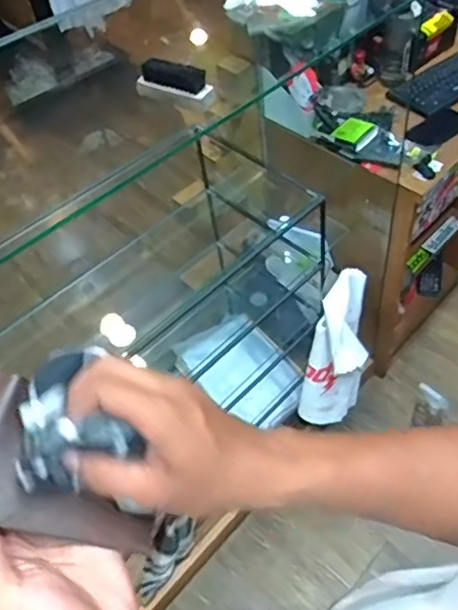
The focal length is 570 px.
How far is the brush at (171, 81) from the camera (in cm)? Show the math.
Opposite edges: (138, 77), (215, 97)
Real size across the line of sight ≈ 9.6 cm
Apparent size = √((215 − 138)² + (97 − 77)²) = 80 px
Distance from the camera = focal length × real size / apparent size = 570 × 9.6 / 80 = 68.4 cm
